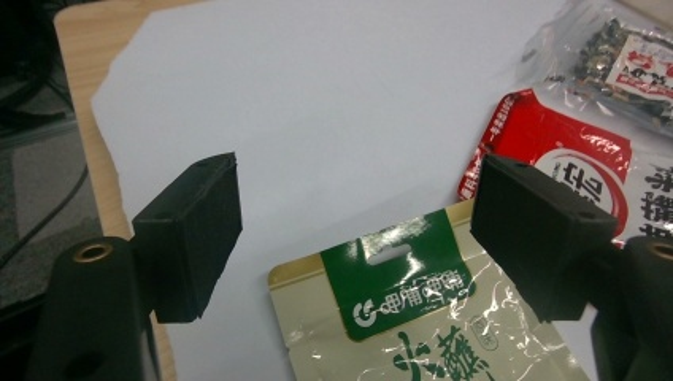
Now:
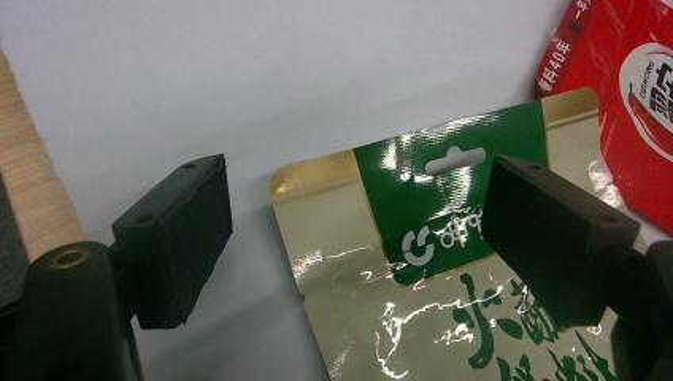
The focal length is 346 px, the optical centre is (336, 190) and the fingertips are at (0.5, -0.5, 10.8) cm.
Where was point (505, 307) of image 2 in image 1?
[433, 355]
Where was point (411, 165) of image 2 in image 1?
[359, 259]
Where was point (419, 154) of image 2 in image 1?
[364, 251]
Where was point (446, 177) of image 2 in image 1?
[384, 264]
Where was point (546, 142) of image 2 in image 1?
[454, 236]
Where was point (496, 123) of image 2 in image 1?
[417, 225]
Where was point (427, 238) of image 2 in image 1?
[371, 307]
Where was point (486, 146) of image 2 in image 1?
[411, 242]
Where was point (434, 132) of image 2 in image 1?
[375, 235]
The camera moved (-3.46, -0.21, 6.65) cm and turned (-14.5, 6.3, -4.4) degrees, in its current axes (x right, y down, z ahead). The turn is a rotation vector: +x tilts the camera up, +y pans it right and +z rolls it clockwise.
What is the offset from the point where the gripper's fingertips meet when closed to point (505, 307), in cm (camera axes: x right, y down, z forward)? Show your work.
In image 1: (433, 355)
Lens distortion: small
Without the rotation = (433, 355) rotated by (14.5, -6.3, 4.4) degrees = (378, 260)
Disparity in x = 378 - 505 = -127 px
Pixels from centre = 378 - 336 = 42 px
Depth = (focal length * move right - pixels from centre * move ahead) / disparity = (346 * (-3.46) - 42 * 6.65) / (-127) = (-1197.16 - 279.3) / (-127) = -1476.46 / (-127) = 11.6 cm
Right of the camera = (x - centre x) * depth / focal length = (505 - 336) * 11.6 / 346 = 5.7 cm
Down from the camera = (y - centre y) * depth / focal length = (307 - 190) * 11.6 / 346 = 3.9 cm
Offset = (right, down, depth) - fingertips = (5.7, 3.9, 11.6) - (0.5, -0.5, 10.8) = (5.2, 4.4, 0.8) cm
If I closed now, would that point be between the fingertips? no
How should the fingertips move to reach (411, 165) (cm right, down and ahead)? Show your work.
In image 1: (359, 259)
Lens distortion: small
Without the rotation = (359, 259) rotated by (14.5, -6.3, 4.4) degrees = (319, 171)
Disparity in x = 319 - 411 = -92 px
Pixels from centre = 319 - 336 = -17 px
Depth = (focal length * move right - pixels from centre * move ahead) / disparity = (346 * (-3.46) - (-17) * 6.65) / (-92) = (-1197.16 - (-113.05)) / (-92) = -1084.11 / (-92) = 11.8 cm
Right of the camera = (x - centre x) * depth / focal length = (411 - 336) * 11.8 / 346 = 2.6 cm
Down from the camera = (y - centre y) * depth / focal length = (165 - 190) * 11.8 / 346 = -0.9 cm
Offset = (right, down, depth) - fingertips = (2.6, -0.9, 11.8) - (0.5, -0.5, 10.8) = (2.1, -0.4, 1.0) cm
If I closed now, would that point be between the fingertips? maybe
